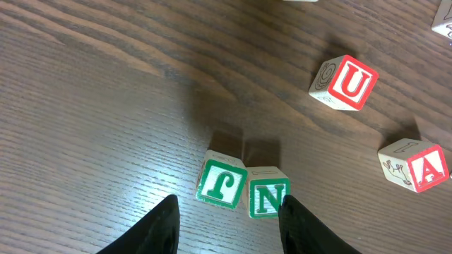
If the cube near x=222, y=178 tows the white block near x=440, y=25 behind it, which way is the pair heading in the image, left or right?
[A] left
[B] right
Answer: A
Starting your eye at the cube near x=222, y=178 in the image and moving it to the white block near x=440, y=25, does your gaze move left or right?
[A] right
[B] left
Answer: A
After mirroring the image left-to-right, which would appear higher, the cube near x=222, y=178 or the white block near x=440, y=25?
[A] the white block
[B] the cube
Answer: A
